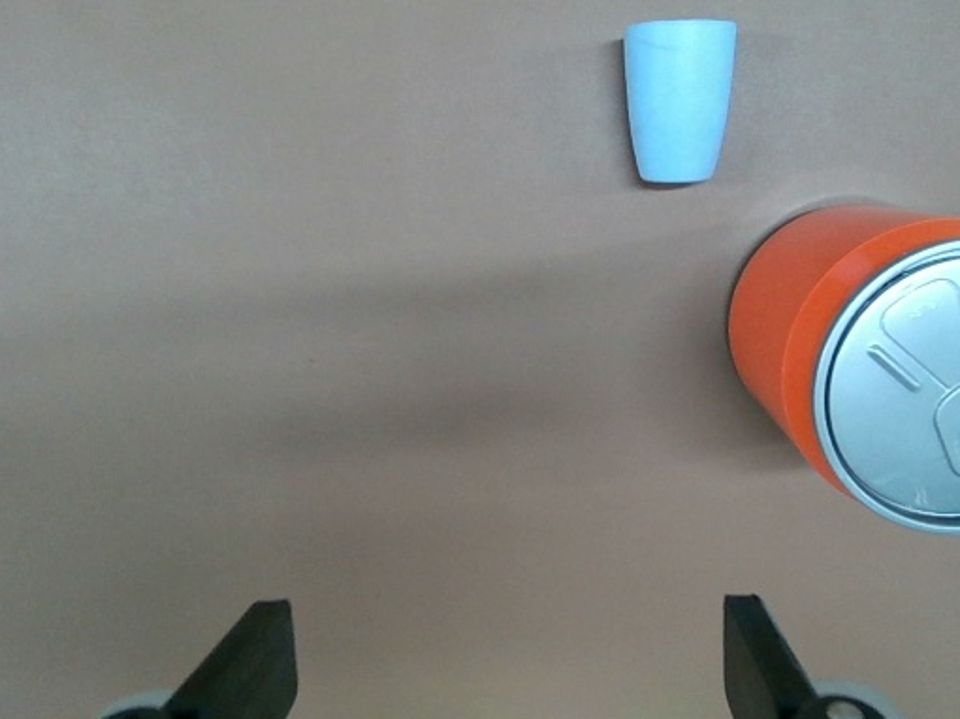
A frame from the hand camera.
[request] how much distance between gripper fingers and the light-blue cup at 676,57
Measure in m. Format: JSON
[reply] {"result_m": 0.414}
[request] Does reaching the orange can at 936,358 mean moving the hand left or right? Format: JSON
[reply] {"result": "right"}
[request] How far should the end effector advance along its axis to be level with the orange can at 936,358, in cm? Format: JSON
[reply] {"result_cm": 22.1}
